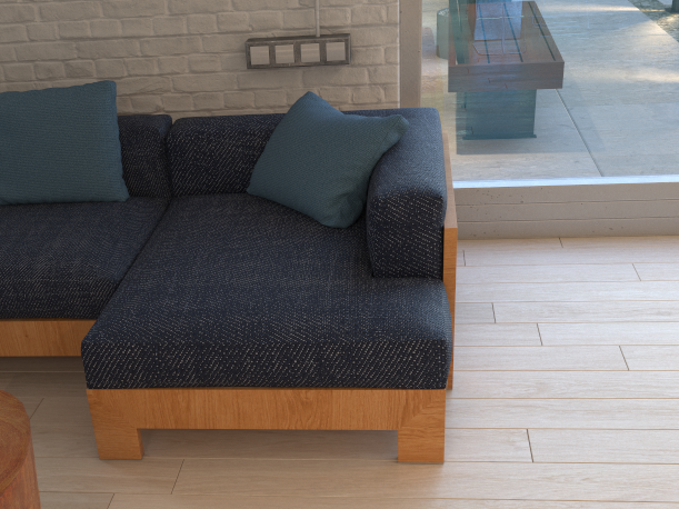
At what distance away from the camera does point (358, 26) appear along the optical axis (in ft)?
12.9

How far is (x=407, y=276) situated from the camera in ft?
9.57

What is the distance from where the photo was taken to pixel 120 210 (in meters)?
3.49

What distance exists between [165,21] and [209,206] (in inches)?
35.3

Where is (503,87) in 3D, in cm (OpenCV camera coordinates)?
(65, -65, 407)

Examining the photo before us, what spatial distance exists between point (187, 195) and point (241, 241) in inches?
26.9

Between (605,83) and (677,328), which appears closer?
(677,328)

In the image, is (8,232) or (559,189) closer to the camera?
(8,232)

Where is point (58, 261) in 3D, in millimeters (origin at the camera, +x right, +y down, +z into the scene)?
(-899, 21, 3085)

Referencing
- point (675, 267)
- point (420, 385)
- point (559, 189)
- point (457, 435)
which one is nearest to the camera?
point (420, 385)

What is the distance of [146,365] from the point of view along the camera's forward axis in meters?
2.59

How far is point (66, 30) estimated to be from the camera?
13.1 feet

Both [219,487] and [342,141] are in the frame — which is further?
[342,141]

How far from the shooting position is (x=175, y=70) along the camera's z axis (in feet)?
13.2

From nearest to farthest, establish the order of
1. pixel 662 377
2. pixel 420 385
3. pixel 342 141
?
pixel 420 385 < pixel 662 377 < pixel 342 141

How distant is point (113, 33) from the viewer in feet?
13.1

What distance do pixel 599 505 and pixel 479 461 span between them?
35 centimetres

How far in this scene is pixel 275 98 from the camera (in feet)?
13.3

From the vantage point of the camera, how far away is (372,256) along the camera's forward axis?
9.61 ft

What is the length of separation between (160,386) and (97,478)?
1.08 ft

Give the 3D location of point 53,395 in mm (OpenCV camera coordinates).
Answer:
(-941, 456, 3114)

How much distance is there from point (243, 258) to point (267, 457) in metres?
0.64

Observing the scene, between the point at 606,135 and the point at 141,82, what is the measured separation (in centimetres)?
189
